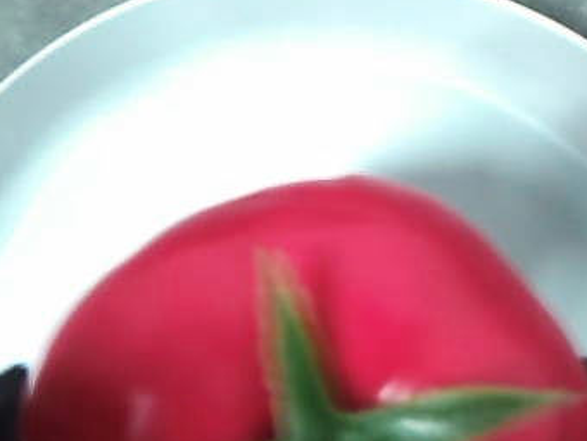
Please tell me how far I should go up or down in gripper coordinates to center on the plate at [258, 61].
Up: 1.6 in
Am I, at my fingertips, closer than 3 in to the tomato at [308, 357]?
Yes
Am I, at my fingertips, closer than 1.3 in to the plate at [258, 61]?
No
